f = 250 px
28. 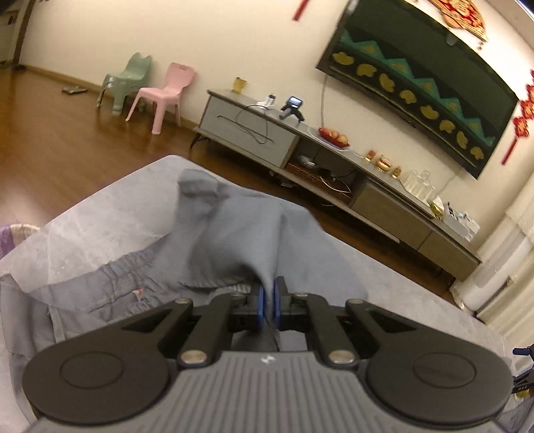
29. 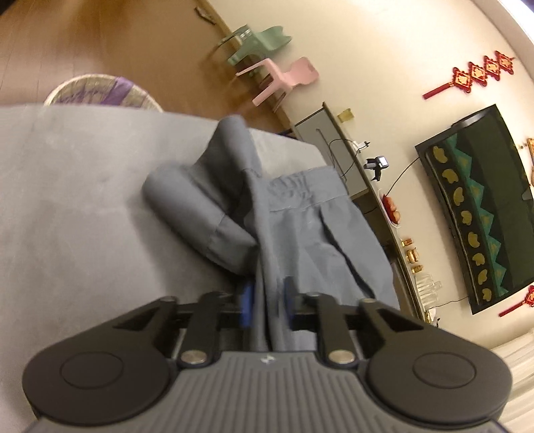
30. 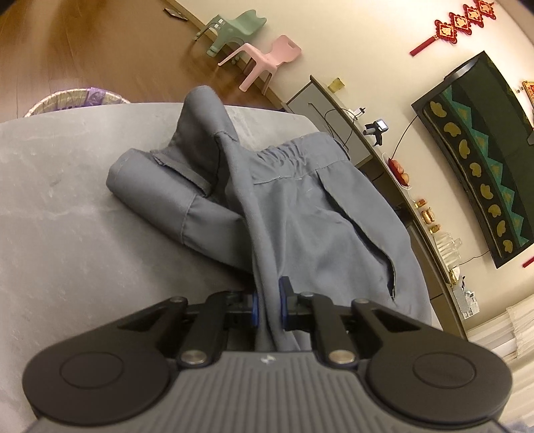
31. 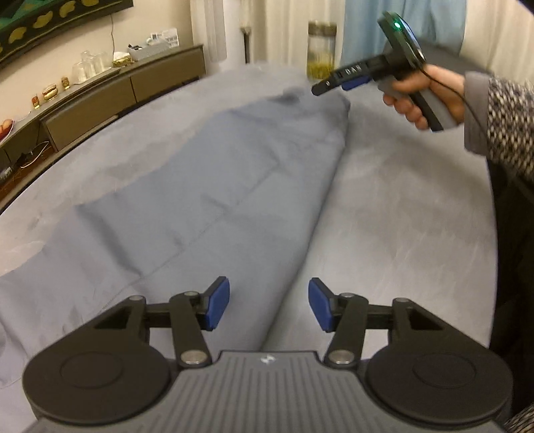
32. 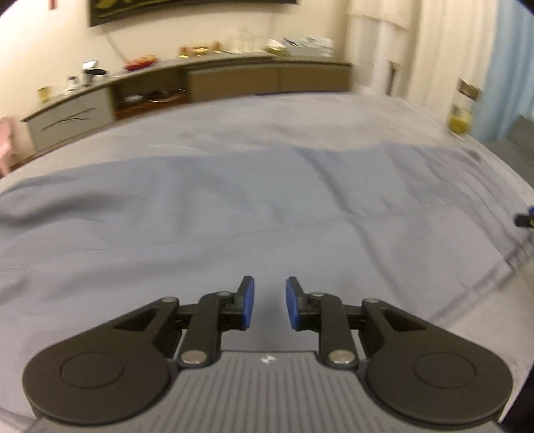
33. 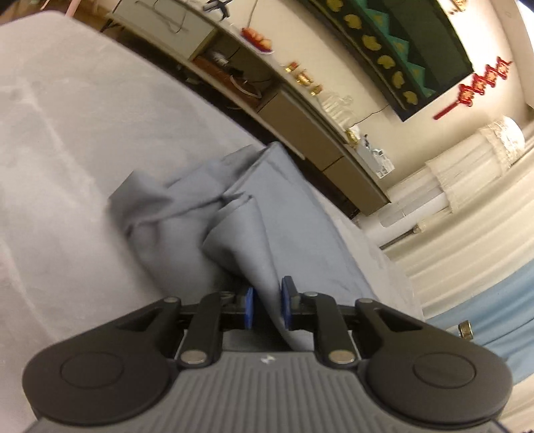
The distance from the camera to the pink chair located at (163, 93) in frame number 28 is 66.6 inches.
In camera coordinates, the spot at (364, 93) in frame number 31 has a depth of 20.8 inches.
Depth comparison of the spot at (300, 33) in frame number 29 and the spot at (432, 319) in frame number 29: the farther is the spot at (300, 33) in frame number 29.
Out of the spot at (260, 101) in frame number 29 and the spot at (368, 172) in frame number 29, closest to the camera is the spot at (368, 172) in frame number 29.
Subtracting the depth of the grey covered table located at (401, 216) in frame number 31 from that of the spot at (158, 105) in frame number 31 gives 8.7 inches.
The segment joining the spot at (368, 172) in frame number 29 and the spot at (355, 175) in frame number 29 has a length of 6.2 inches.
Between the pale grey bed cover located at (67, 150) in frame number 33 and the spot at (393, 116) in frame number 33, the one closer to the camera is the pale grey bed cover located at (67, 150) in frame number 33.
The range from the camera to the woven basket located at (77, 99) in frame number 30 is 13.6 inches.
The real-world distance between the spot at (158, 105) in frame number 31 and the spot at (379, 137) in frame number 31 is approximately 18.7 inches.
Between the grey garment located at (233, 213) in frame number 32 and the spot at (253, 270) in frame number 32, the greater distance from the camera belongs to the grey garment located at (233, 213) in frame number 32.
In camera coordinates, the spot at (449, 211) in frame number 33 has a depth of 66.3 inches.
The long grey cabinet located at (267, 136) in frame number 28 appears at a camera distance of 58.4 inches.
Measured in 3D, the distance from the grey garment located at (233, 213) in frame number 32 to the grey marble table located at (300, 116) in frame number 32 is 12.8 inches.
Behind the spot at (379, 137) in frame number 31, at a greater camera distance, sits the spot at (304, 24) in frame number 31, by 37.6 inches.
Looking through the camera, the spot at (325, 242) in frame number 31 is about 9.7 inches away.
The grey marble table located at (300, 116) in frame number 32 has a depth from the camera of 18.5 inches.
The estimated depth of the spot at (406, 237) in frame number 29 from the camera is 69.6 inches.
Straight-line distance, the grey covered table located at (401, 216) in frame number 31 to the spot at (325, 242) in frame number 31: 4.1 inches.
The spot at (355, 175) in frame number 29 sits 61.4 inches from the camera.
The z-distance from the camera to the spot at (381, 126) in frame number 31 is 16.2 inches.
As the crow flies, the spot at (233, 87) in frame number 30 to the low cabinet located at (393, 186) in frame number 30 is 56.5 inches.
